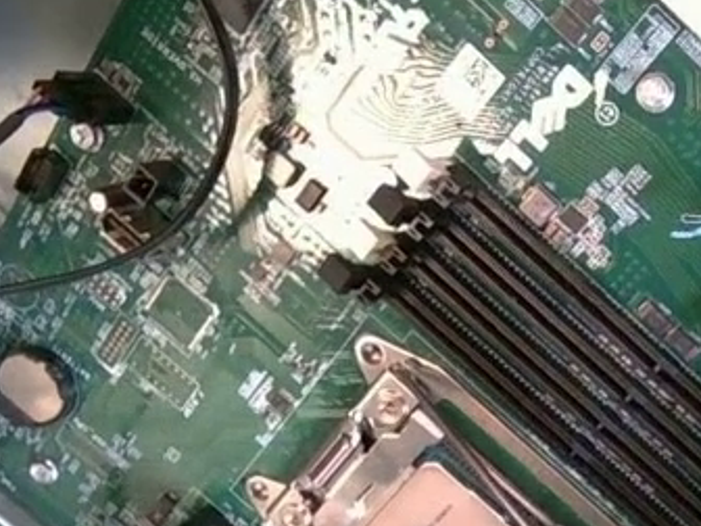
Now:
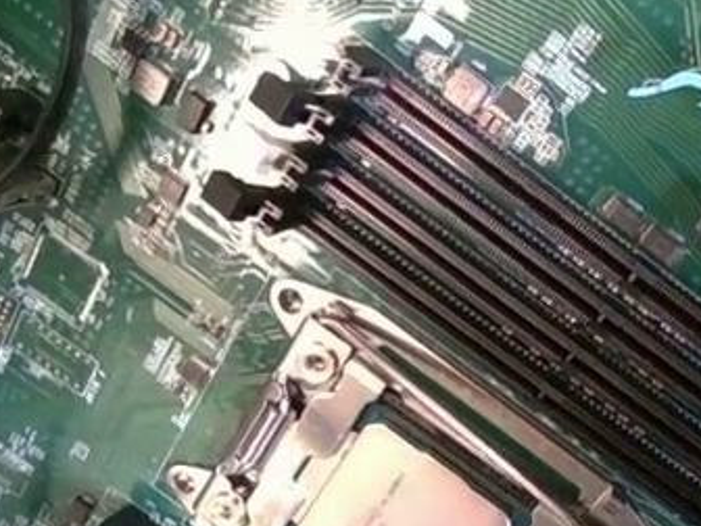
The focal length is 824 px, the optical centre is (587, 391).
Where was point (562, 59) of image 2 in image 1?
[618, 190]
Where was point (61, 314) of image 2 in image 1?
[173, 341]
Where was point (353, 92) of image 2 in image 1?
[450, 203]
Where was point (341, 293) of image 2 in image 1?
[414, 351]
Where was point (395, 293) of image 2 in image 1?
[459, 357]
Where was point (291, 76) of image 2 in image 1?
[398, 182]
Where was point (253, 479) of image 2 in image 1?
[321, 496]
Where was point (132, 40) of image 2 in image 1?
[268, 134]
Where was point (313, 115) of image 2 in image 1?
[416, 219]
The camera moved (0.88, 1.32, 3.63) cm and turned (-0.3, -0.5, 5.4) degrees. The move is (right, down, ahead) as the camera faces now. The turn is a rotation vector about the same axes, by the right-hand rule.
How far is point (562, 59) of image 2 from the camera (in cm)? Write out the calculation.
In image 1: (618, 190)
Lens distortion: small
Corrected for the turn = (618, 190) rotated by (0.3, 0.5, -5.4) degrees = (606, 183)
Shift in y = 183 − 59 = 124 px
Pixels from centre = 183 − 391 = -208 px
Depth = (focal length × move down − pixels from centre × move ahead) ÷ shift = (824 × 1.32 − (-208) × 3.63) ÷ 124 = (1087.68 − (-755.04)) ÷ 124 = 1842.72 ÷ 124 = 14.9 cm
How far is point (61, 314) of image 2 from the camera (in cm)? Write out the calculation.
In image 1: (173, 341)
Lens distortion: small
Corrected for the turn = (173, 341) rotated by (0.3, 0.5, -5.4) degrees = (179, 376)
Shift in x = 179 − 61 = 118 px
Pixels from centre = 179 − 587 = -408 px
Depth = (focal length × move right − pixels from centre × move ahead) ÷ shift = (824 × 0.88 − (-408) × 3.63) ÷ 118 = (725.12 − (-1481.04)) ÷ 118 = 2206.16 ÷ 118 = 18.7 cm
